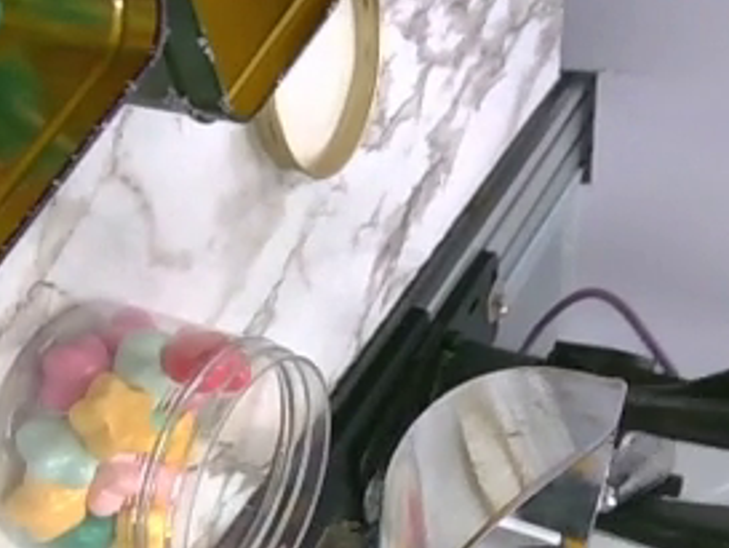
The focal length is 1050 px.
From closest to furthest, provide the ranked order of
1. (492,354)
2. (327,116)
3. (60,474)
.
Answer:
(60,474) → (327,116) → (492,354)

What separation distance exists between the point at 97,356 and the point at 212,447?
0.133 feet

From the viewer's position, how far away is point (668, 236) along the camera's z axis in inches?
32.94

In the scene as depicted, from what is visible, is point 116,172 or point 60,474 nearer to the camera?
point 60,474

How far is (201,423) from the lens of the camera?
0.295m

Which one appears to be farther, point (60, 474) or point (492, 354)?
point (492, 354)

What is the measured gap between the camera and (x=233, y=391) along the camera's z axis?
30.2 centimetres

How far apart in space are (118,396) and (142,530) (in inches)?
1.54

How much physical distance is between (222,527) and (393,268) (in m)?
0.244

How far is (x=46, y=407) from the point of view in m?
0.292

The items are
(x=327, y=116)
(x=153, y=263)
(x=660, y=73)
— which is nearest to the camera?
(x=153, y=263)

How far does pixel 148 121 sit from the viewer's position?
33.0 centimetres

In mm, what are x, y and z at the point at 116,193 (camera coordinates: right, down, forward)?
(-73, -23, 322)

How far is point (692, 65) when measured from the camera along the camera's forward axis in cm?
74.9

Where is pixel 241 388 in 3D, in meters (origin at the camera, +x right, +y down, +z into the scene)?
(-0.035, 0.034, 0.303)

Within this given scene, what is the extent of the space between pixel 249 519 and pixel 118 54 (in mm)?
147

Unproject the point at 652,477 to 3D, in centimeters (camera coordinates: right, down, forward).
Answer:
(6.7, 4.7, 23.6)

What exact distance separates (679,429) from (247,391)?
0.449 feet

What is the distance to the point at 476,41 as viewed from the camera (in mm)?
577

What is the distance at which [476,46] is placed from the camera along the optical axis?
1.901ft

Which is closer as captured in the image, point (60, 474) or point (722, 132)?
point (60, 474)

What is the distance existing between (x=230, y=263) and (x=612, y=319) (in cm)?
57.2

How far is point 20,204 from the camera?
0.696ft
